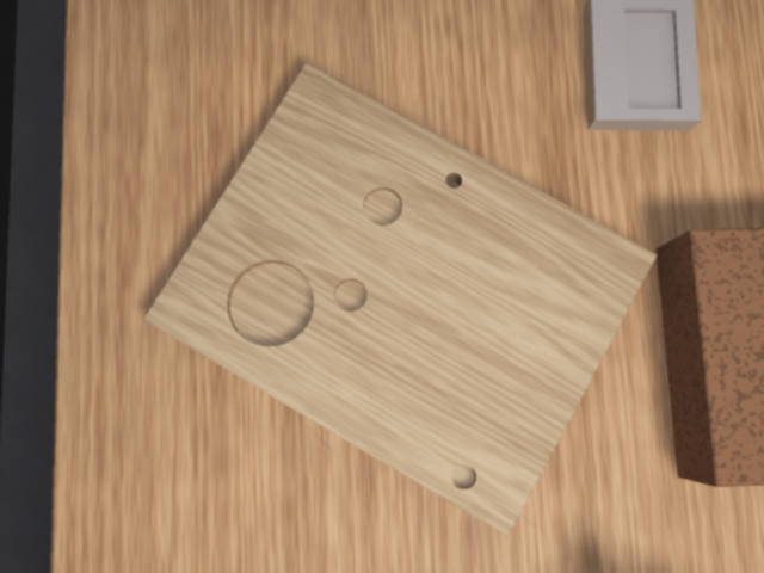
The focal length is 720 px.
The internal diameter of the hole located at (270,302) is 4 centimeters.
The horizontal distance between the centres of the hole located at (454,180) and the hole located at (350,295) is 7 centimeters.
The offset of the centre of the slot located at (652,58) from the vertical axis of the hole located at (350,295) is 19 centimeters.
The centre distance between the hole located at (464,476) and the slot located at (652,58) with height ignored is 22 centimeters.
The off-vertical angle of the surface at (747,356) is 90 degrees.
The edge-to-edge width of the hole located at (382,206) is 2 centimeters.
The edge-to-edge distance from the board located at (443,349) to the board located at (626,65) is 5 centimeters.
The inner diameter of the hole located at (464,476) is 1 centimeter.
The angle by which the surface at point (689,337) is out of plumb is 0 degrees.
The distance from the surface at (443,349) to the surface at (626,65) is 17 centimeters.
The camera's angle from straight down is 9 degrees.
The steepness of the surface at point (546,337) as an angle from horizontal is 0 degrees.
